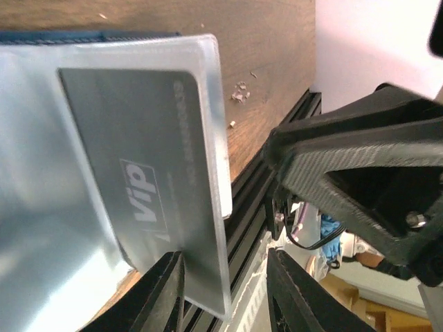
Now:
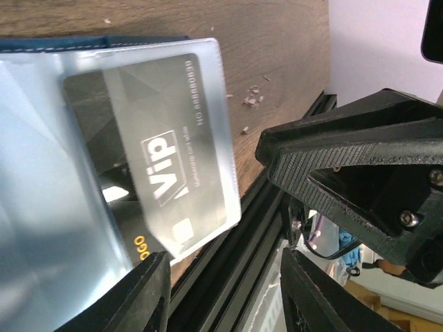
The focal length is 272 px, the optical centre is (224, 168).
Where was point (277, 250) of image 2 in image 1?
[261, 241]
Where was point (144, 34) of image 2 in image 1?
[137, 29]
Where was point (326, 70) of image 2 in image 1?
[311, 68]
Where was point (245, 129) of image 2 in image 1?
[232, 124]
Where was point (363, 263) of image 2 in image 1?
[343, 257]
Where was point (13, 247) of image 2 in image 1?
[17, 227]
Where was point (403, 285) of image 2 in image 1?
[379, 277]
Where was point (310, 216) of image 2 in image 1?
[293, 210]
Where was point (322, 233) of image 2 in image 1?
[304, 226]
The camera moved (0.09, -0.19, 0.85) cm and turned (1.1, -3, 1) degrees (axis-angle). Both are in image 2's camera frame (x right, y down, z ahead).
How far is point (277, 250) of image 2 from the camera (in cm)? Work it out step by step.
Match in image 1: (261, 241)
Lens distortion: small
With the camera's turn undone = (261, 241) rotated by (-1.1, 3, -1) degrees = (277, 246)
Disparity in y = 246 − 250 = -4 px, too small to triangulate
Depth ≈ 29.3 cm
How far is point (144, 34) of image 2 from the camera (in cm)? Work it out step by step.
Match in image 1: (137, 29)
Lens distortion: small
With the camera's turn undone = (137, 29) rotated by (-1.1, 3, -1) degrees = (151, 39)
Disparity in x = 151 − 144 = 7 px, too small to triangulate
Depth ≈ 12.0 cm
